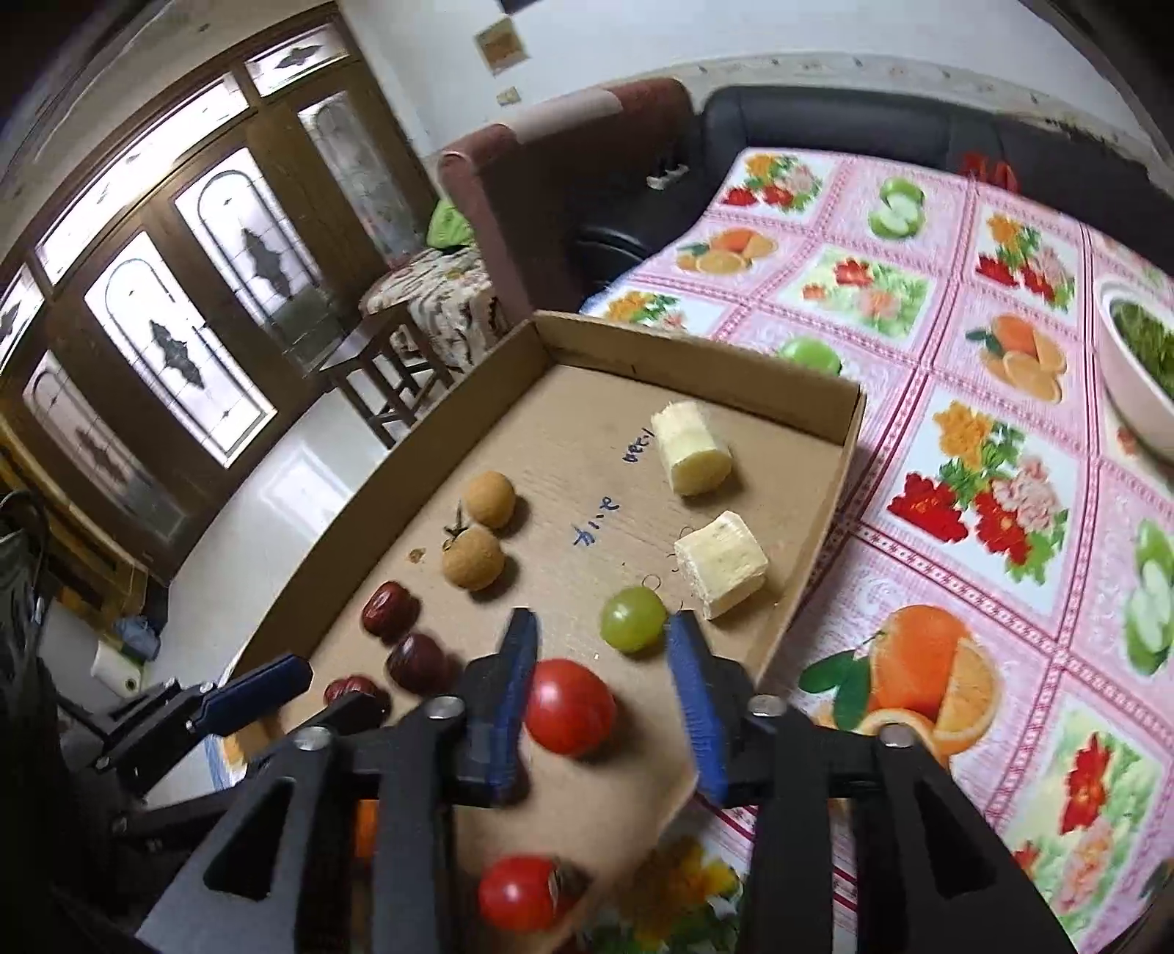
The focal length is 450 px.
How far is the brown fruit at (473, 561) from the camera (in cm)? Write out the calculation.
Actual size ≈ 2.5 cm
Edges: (455, 538), (490, 583)
Size in the image = √((490 − 455)² + (583 − 538)²) = 57 px
Depth = focal length × actual size ÷ size in the image = 450 × 2.5 ÷ 57 = 19.7 cm
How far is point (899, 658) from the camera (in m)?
0.137
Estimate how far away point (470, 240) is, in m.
1.911
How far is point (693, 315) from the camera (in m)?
0.287
